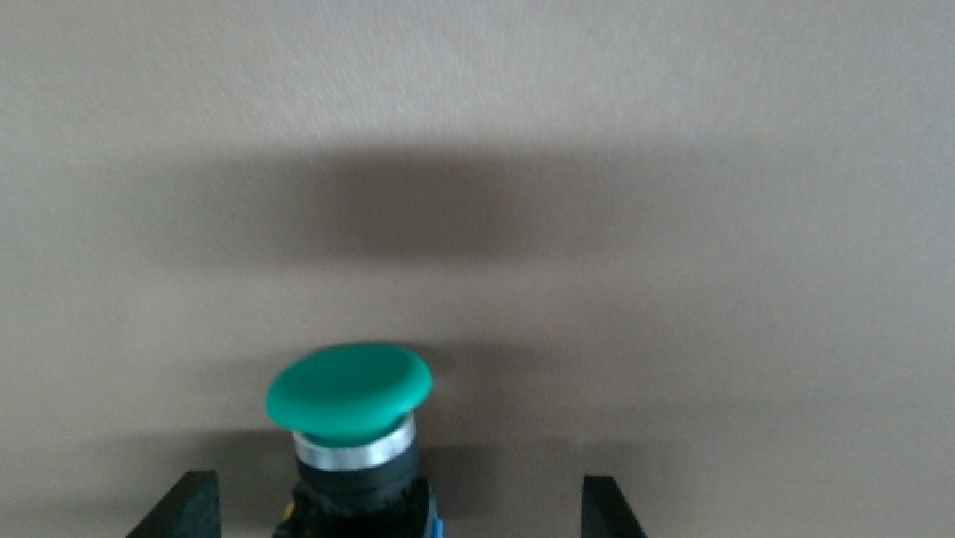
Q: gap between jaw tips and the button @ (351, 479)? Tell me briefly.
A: Distance from the fingertips to the button @ (351, 479): 1.1 inches.
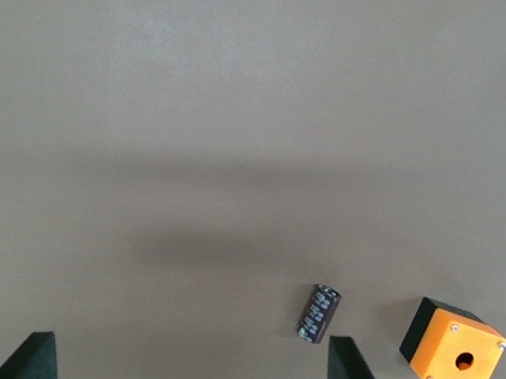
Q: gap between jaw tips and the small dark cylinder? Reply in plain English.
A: Distance from the fingertips to the small dark cylinder: 15.7 inches.
